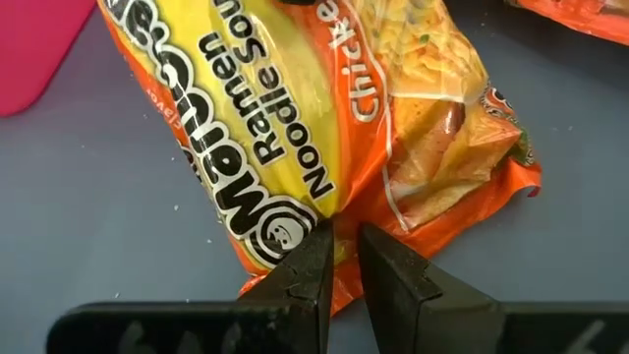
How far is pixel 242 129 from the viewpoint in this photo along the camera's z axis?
88 mm

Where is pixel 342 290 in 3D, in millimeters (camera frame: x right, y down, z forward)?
(8, 36, 103)

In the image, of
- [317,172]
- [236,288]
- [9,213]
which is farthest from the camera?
[9,213]

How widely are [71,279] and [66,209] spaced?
0.099 feet

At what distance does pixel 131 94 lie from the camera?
0.495 feet

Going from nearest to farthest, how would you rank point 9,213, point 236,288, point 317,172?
point 317,172, point 236,288, point 9,213

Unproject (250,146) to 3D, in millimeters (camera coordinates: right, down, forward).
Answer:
(-19, -9, 89)

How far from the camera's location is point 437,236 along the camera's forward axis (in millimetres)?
105

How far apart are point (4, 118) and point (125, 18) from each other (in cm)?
11.8

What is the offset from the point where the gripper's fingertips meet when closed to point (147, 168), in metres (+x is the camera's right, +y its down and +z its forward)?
(-0.082, -0.024, 0.025)

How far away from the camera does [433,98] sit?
92mm

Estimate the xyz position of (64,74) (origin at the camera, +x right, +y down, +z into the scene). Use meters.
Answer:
(-0.129, -0.054, 0.161)

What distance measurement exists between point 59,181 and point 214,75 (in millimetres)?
103

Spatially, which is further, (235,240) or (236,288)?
(236,288)

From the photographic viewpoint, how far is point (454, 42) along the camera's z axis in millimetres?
96

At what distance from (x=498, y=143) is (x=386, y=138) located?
3.5 cm

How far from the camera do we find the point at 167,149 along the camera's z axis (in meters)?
0.137

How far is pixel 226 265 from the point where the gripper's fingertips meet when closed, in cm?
4.6

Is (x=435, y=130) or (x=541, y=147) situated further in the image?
(x=541, y=147)

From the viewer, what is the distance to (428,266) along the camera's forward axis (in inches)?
2.83

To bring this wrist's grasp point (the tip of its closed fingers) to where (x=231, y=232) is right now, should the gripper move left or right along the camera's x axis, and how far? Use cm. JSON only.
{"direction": "left", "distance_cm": 3.5}

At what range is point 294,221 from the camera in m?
0.092

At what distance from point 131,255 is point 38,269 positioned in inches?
1.53

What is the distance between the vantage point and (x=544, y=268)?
10.3 centimetres

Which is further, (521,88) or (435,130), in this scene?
(521,88)

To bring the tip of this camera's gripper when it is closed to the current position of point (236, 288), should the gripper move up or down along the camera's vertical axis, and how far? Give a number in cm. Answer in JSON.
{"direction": "down", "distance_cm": 2.0}

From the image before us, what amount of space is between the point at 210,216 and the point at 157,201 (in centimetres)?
2.5
